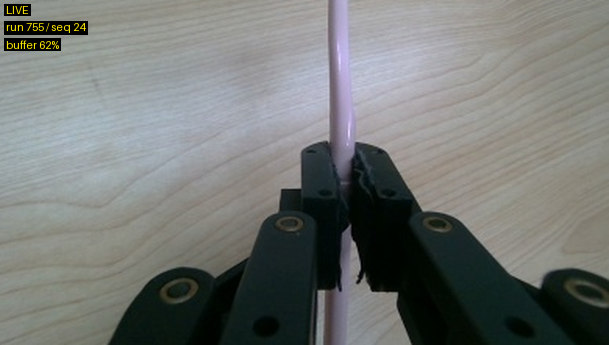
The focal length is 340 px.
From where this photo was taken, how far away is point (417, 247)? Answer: Around 7cm
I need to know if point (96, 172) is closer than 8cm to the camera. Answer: Nope
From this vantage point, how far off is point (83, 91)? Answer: Around 14cm
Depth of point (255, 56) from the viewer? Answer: Around 17cm
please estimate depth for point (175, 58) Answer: Around 16cm
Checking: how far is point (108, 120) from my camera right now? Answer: Around 15cm
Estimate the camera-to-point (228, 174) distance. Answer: Around 16cm
